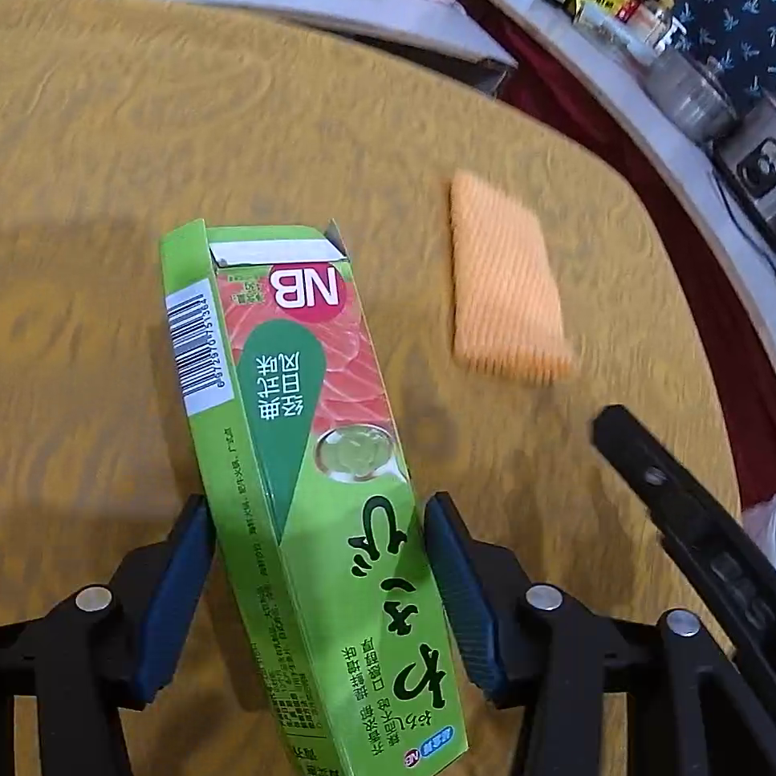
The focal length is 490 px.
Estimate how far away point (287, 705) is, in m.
0.10
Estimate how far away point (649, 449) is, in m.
0.14
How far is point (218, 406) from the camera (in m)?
0.11
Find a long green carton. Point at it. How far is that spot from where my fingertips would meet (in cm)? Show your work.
Where the fingertips would meet: at (315, 501), depth ~ 13.1 cm
Long green carton: at (312, 502), depth ~ 10.8 cm
Ahead = object depth - fingertip depth = 10.8 - 13.1 = -2.3 cm
Right of the fingertips ~ -0.1 cm
Down from the fingertips ~ -0.6 cm
Straight-line distance = sqrt(ahead**2 + right**2 + down**2) = sqrt((-2.3)**2 + (-0.1)**2 + (-0.6)**2) = 2.4 cm
